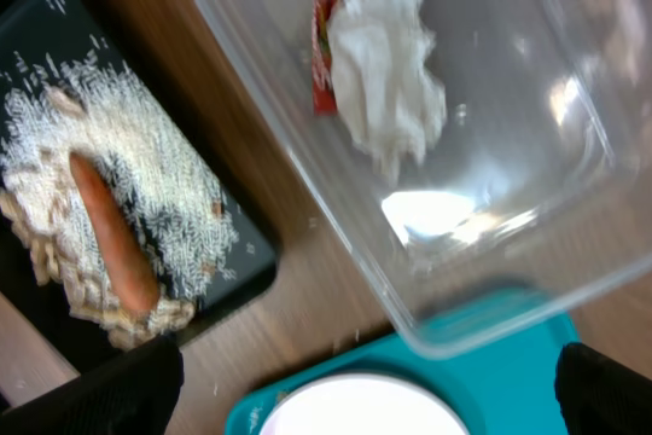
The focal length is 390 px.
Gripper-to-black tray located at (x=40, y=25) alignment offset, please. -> 0.229 meters left / 0.074 meters up
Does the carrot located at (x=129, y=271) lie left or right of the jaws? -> left
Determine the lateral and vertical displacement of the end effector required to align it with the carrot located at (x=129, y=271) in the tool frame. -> 0.177 meters left / 0.089 meters down
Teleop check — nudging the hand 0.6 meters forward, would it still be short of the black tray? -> no
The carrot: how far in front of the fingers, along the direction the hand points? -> 0.169 meters
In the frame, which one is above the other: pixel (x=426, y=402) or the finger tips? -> the finger tips
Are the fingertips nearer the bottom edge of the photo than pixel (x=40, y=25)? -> yes
